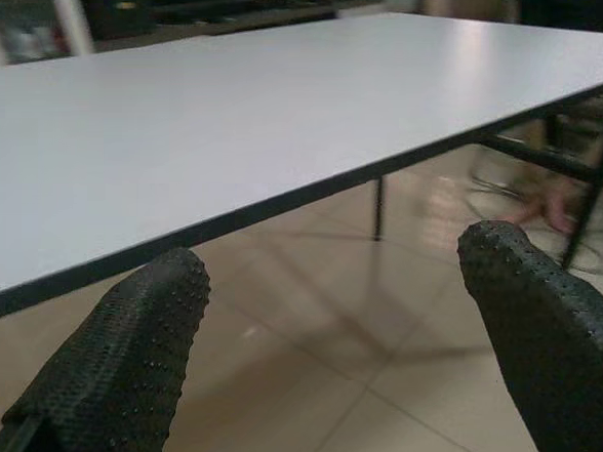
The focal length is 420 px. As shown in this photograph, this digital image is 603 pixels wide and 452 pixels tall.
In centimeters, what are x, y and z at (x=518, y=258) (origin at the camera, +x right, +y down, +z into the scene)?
(4.2, 0.6, 7.9)

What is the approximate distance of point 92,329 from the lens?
0.067 metres

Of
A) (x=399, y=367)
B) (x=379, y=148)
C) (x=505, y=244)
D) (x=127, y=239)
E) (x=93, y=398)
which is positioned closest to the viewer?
(x=93, y=398)

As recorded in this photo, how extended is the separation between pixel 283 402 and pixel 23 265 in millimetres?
727

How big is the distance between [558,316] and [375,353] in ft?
3.003

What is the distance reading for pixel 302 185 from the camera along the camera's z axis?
0.908ft

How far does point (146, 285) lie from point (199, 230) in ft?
0.555

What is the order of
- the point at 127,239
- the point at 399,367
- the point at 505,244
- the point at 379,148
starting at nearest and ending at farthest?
the point at 505,244, the point at 127,239, the point at 379,148, the point at 399,367

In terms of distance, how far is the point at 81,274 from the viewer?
21.5cm

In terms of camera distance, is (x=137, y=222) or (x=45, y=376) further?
(x=137, y=222)

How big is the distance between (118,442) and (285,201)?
0.717 ft

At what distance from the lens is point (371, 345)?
0.951 metres

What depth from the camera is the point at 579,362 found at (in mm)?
62

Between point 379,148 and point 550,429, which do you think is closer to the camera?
point 550,429

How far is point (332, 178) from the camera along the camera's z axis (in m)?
0.288

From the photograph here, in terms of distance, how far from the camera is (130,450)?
63 millimetres

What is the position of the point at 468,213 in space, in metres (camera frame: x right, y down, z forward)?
(0.563, -0.041, 1.403)

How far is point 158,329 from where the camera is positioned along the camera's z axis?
7.4 centimetres

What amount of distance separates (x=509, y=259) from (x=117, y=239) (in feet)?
0.663

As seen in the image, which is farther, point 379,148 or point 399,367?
point 399,367

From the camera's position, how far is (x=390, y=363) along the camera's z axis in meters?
0.909

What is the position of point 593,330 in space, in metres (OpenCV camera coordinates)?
(0.044, 0.016, 0.062)
